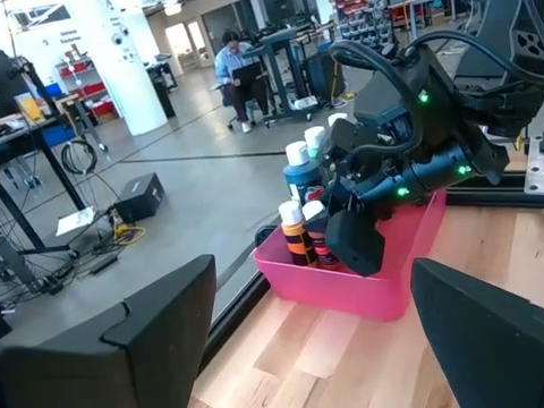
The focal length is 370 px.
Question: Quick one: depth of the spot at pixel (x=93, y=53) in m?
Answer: 5.33 m

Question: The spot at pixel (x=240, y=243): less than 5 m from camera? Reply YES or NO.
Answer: YES

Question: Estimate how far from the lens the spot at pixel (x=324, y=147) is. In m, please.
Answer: 0.37 m

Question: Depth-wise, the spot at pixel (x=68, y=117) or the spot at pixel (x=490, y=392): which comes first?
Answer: the spot at pixel (x=490, y=392)

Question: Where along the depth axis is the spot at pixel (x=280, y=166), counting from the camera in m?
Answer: 3.24 m

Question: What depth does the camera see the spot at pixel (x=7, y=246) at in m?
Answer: 2.45 m

